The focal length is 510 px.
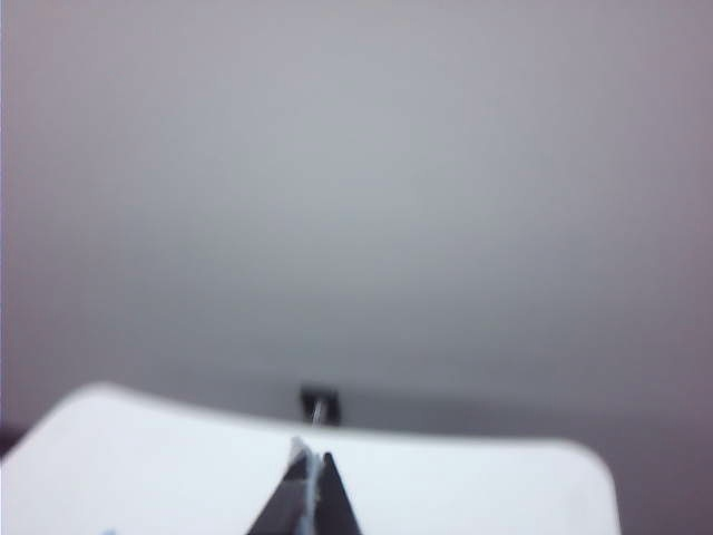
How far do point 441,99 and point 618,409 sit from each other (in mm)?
605

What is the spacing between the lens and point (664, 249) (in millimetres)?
720

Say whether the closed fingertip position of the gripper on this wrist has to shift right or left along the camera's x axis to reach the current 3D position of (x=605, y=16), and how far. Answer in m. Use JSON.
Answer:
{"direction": "right", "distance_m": 0.296}

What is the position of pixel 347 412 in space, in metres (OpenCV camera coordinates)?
(-0.034, 0.316, 1.089)

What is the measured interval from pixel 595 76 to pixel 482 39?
0.15 metres

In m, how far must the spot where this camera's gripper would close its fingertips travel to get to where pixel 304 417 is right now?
1.09

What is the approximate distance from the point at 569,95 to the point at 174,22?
577 millimetres

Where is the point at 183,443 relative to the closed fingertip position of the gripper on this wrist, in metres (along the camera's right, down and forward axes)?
(-0.218, 0.187, 0.548)

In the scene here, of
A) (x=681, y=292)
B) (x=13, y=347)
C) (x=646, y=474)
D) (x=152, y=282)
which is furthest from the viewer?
(x=13, y=347)

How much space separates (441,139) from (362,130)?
0.12 metres

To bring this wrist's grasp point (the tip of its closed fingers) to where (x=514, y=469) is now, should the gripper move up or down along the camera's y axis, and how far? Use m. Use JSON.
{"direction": "down", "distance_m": 0.181}

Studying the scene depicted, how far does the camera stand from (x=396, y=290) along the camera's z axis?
0.90m

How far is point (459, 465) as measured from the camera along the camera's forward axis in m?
0.56

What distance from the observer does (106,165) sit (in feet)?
3.08

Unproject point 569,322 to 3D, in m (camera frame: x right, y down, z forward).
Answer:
(0.335, 0.092, 0.824)

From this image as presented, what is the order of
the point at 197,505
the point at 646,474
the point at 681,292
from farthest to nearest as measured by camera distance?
the point at 646,474 > the point at 681,292 > the point at 197,505

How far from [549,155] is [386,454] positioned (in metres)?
0.45

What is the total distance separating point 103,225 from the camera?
3.371 ft

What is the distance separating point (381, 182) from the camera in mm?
799

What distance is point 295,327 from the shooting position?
1.02 meters

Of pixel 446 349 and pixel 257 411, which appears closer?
pixel 446 349

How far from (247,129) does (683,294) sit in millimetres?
708

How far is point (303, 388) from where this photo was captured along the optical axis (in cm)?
109.4

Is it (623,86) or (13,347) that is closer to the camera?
(623,86)

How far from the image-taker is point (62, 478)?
615 mm

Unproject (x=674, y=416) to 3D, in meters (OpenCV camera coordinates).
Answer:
(0.520, 0.251, 0.848)

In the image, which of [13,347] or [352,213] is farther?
[13,347]
